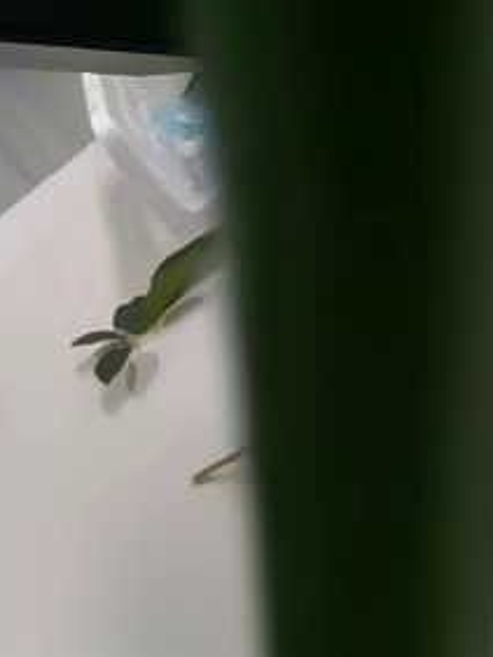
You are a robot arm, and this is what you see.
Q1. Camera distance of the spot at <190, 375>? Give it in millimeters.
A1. Roughly 574 mm.

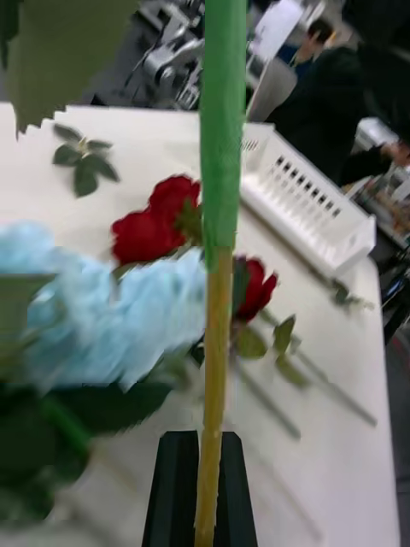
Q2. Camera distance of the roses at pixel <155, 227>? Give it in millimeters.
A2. Roughly 372 mm.

